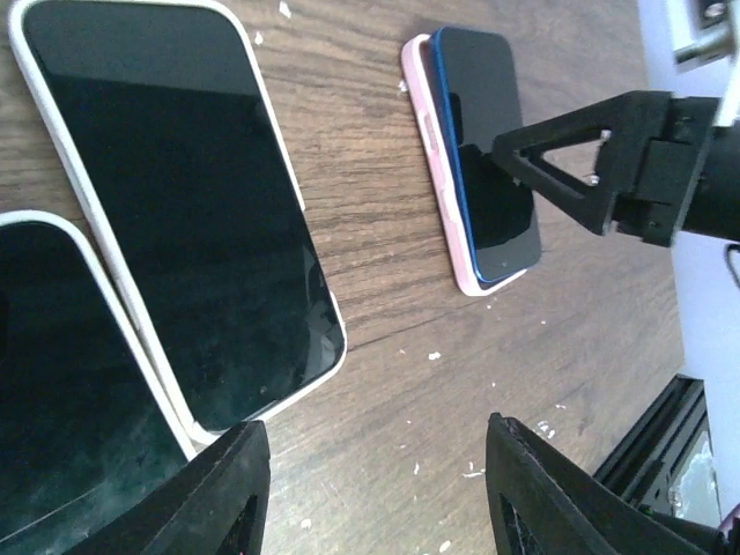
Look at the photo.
Suppose someone at the camera is told the blue phone at (476, 95) is leftward of the white-rimmed phone at (147, 89). Were they told the truth?
no

If the rule is 'grab the blue phone at (476, 95) unless it is closer to the camera than the white-rimmed phone at (147, 89)', should the blue phone at (476, 95) be grabbed?
yes

If someone pokes the right side of the white-rimmed phone at (147, 89) from the camera's perspective, does it slide farther or closer with respect to the blue phone at (476, 95)?
farther

